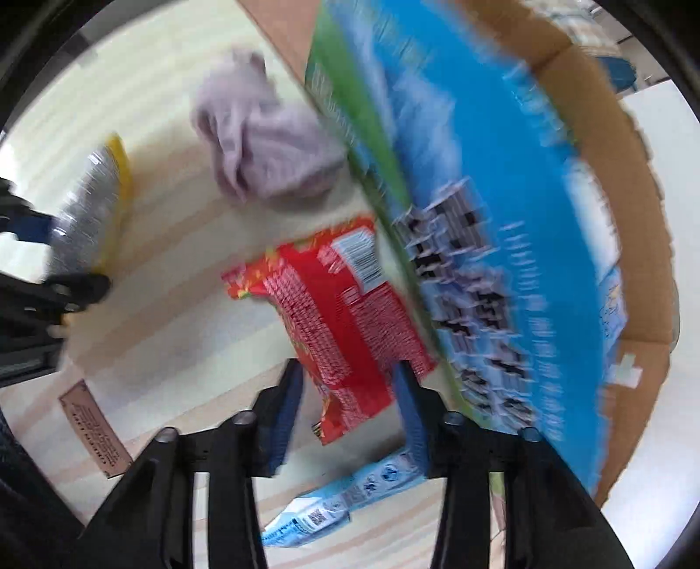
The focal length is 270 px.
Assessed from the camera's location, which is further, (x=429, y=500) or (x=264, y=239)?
(x=429, y=500)

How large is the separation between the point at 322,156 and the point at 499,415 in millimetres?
149

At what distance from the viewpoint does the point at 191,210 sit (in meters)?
0.104

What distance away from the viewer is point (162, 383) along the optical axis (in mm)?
103

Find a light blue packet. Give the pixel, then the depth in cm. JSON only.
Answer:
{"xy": [341, 499], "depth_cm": 12.1}

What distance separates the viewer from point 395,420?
0.134m

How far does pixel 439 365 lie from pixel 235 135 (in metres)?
0.156

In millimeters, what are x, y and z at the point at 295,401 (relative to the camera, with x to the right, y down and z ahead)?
(-20, 40, 97)

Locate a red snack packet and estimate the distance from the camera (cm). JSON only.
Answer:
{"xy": [346, 320], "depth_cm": 11.3}

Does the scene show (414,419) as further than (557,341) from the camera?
Yes

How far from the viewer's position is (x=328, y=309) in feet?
0.360

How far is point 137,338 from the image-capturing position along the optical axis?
0.326 ft

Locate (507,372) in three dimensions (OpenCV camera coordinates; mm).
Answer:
(63, 29, 90)

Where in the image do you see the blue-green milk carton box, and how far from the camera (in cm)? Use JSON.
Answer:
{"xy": [481, 219], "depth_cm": 7.0}

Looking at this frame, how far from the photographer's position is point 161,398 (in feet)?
0.337

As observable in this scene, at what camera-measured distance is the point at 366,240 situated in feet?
0.387

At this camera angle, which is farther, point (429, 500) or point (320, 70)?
point (429, 500)

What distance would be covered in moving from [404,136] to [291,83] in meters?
0.090

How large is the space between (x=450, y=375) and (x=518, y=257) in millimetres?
94

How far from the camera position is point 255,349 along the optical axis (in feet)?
0.375
